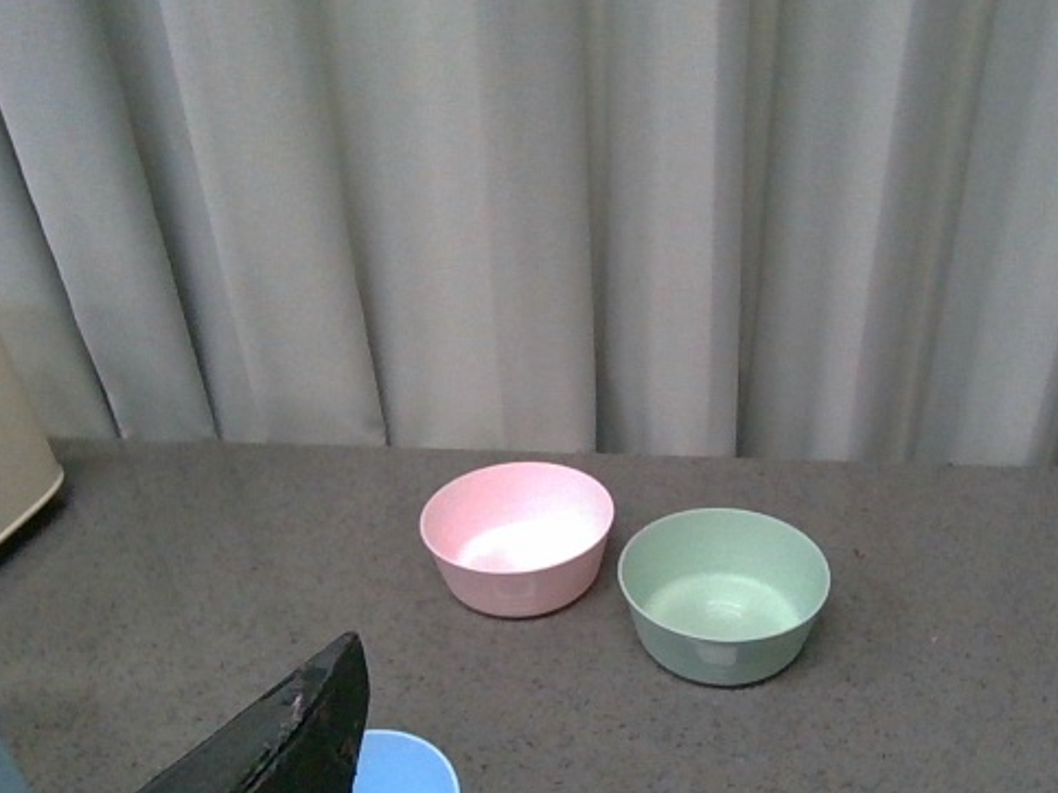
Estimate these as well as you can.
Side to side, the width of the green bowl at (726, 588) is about 11.5 centimeters.
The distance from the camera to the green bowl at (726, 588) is 54.4 centimeters.
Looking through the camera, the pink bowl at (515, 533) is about 59.9 centimeters away.
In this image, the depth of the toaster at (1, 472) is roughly 57.4 centimeters.
